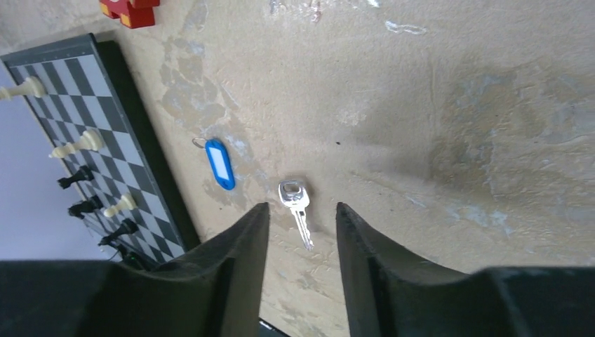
**Question:** lateral offset of the thin silvery key at x=292, y=189 from the end effector's fingertips. A rough figure will do.
**Answer:** 6 millimetres to the left

**Question:** Robot, how far forward along the gripper's axis is the blue plastic tag at x=215, y=150 from your fingertips?
Options: 170 millimetres | 96 millimetres
**Answer:** 96 millimetres

**Question:** I'm aiming for the blue plastic tag at x=215, y=150: left or right from here?
Options: left | right
**Answer:** left

